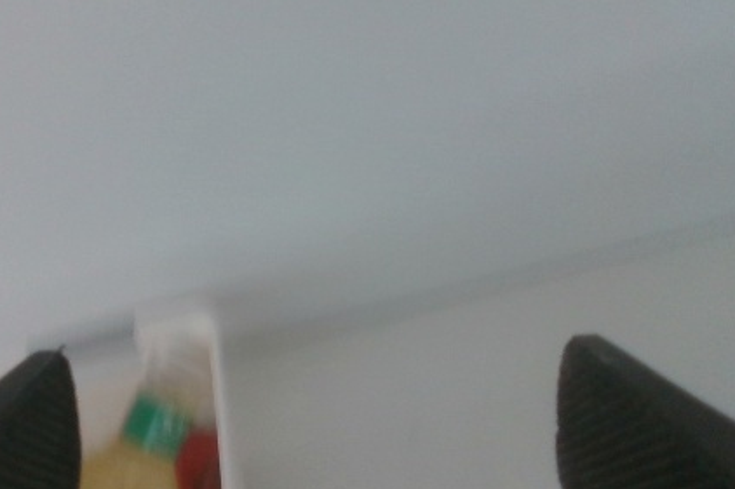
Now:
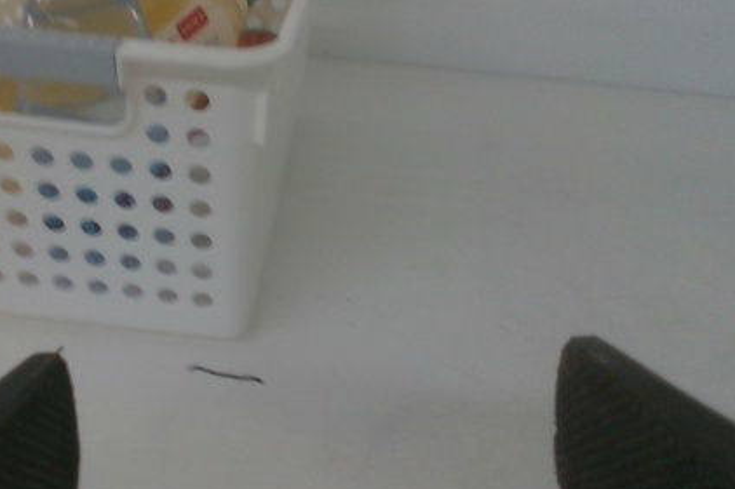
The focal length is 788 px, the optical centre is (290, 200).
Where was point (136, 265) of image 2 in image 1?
out of view
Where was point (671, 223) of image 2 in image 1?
hidden
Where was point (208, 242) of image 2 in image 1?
out of view
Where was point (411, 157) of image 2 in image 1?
[381, 458]
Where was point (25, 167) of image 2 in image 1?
out of view
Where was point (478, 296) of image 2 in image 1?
out of view
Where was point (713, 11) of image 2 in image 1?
[588, 197]
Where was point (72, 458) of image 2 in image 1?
on the gripper
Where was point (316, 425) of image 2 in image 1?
out of view
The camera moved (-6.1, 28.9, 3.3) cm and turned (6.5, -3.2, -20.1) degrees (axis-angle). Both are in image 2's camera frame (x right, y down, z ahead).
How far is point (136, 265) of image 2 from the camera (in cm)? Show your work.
Match in image 1: out of view, so can't triangulate
Depth: about 32.7 cm
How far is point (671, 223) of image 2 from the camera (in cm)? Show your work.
Match in image 1: hidden, so can't triangulate
Depth: about 45.7 cm
